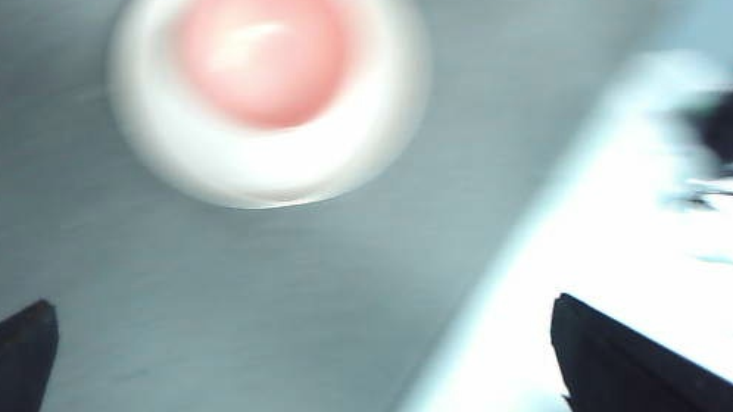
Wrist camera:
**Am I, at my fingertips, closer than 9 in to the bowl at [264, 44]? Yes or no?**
No

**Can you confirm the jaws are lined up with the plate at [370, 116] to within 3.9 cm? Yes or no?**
No

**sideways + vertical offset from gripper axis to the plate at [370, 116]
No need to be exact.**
Right by 2 in and down by 3 in

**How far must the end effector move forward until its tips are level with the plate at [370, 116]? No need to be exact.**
14 in

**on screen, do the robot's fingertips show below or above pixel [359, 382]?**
Above

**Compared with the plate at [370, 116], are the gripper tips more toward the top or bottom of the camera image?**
Bottom

